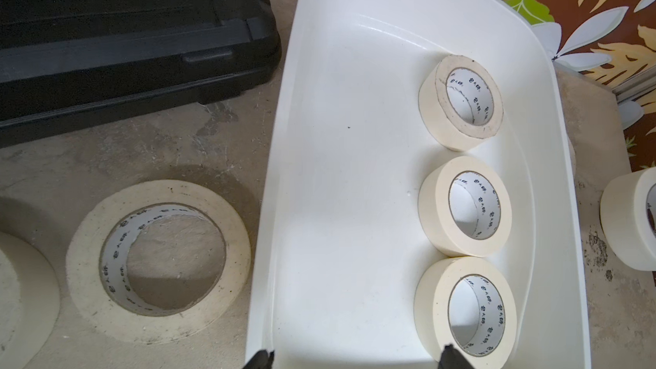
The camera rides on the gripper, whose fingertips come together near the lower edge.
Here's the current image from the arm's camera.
Input: Is the tape roll at 108,303 left or right of the robot hand?
Output: Going by the photo, left.
Input: What forward distance along the gripper's axis separates the fingertips from the tape roll at 108,303 in cm?
Output: Around 7.5 cm forward.
